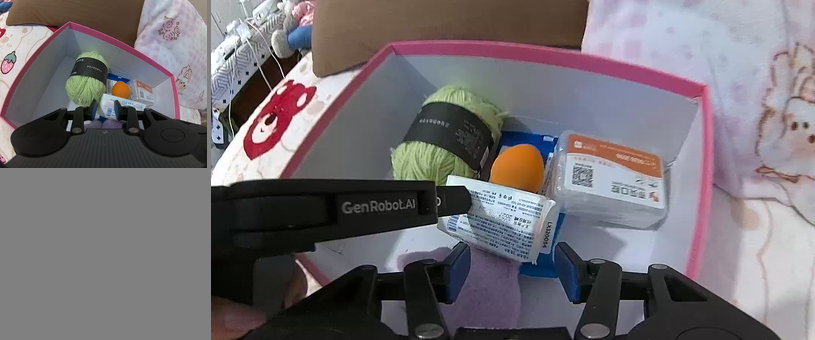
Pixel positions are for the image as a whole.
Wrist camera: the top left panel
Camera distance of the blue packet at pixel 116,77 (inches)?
9.9 inches

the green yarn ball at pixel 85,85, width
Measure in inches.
2.8 inches

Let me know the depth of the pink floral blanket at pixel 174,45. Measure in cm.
21.5 centimeters

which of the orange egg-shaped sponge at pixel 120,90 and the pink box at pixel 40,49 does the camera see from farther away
The orange egg-shaped sponge

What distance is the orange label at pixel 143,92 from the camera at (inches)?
8.6 inches

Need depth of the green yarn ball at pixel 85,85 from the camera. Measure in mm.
159 millimeters

